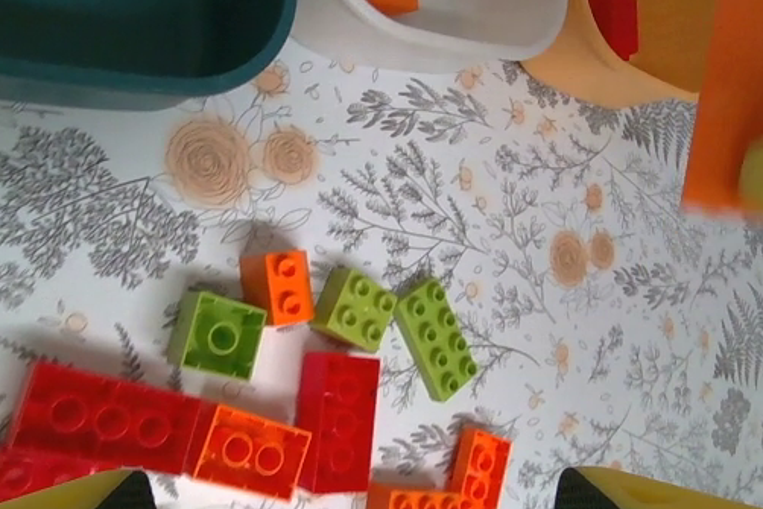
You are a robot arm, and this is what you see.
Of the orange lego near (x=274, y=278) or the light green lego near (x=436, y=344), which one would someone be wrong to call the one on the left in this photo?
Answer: the light green lego
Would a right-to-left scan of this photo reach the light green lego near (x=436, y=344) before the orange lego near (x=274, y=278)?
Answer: yes
